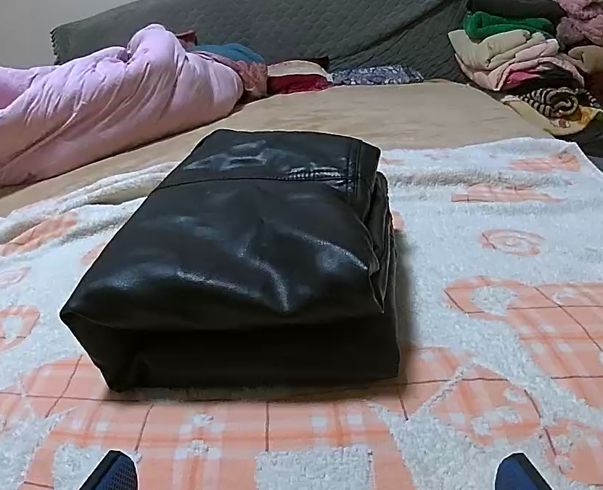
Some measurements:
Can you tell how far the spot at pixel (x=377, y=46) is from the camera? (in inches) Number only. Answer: 75.4
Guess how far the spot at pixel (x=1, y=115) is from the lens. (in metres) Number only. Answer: 0.943
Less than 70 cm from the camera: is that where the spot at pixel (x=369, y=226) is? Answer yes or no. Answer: yes
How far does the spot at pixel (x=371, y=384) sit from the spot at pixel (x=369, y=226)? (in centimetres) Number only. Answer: 11.0
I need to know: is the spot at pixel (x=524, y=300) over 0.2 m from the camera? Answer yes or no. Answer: yes
